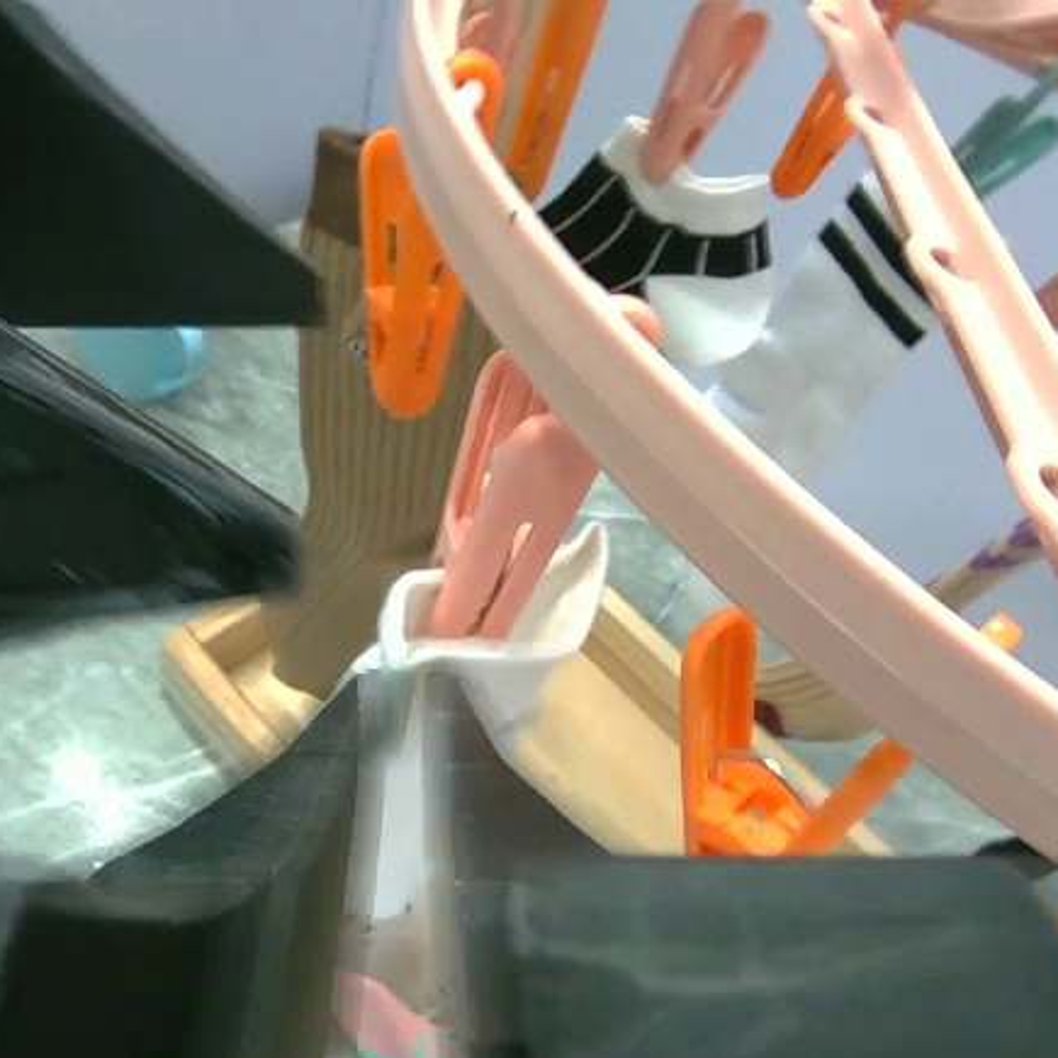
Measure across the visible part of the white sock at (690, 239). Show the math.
True size ≈ 8.6 cm
Endpoints: (603, 149), (765, 317)
Apparent size = √((765 - 603)² + (317 - 149)²) = 233 px
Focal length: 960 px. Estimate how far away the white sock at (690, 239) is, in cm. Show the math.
Distance from the camera = focal length × true size / apparent size = 960 × 8.6 / 233 = 35.4 cm
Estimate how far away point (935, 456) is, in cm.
62.8
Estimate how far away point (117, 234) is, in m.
0.197
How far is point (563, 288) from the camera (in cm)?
12.2
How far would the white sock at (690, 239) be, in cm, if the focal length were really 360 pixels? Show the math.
Distance from the camera = focal length × true size / apparent size = 360 × 8.6 / 233 = 13.3 cm
